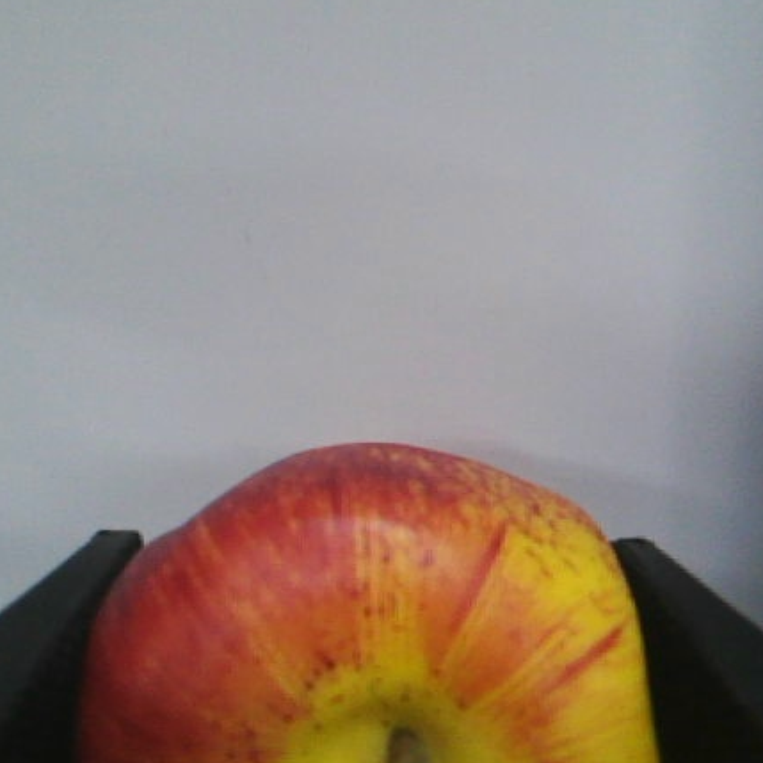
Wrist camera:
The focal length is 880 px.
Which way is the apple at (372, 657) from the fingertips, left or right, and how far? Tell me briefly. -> Just about 1 millimeter left.
